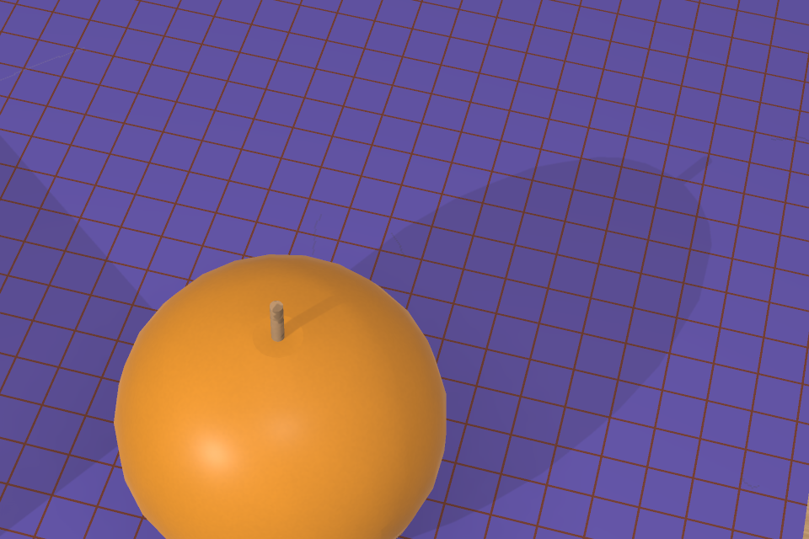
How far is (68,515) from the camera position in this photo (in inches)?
14.48

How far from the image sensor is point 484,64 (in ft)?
1.466

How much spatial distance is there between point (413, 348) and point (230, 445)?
0.139 feet

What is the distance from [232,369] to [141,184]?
113 millimetres

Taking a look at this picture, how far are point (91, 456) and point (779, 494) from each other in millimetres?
152

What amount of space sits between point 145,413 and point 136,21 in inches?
6.24

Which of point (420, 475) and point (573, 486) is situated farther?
point (573, 486)

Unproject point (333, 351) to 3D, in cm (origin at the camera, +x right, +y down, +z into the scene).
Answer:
(-1.3, 1.6, 32.2)

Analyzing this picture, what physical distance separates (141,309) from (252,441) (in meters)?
0.093

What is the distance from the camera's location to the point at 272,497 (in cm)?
31.7

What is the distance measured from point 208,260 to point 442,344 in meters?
0.060

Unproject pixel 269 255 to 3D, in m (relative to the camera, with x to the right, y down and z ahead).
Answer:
(-0.027, -0.003, 0.346)

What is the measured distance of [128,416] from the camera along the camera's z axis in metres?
0.331

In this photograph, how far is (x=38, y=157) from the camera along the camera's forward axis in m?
0.424

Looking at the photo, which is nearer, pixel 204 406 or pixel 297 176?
pixel 204 406

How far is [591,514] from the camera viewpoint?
1.221ft

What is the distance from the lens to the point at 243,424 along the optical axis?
31.6 centimetres

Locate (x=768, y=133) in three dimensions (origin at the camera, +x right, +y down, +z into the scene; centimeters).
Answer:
(9.3, -3.5, 43.6)

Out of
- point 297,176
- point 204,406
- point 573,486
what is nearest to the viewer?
point 204,406

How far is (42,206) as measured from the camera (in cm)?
41.5

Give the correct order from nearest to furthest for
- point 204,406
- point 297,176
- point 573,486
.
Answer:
point 204,406, point 573,486, point 297,176

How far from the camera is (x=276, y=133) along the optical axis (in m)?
0.431
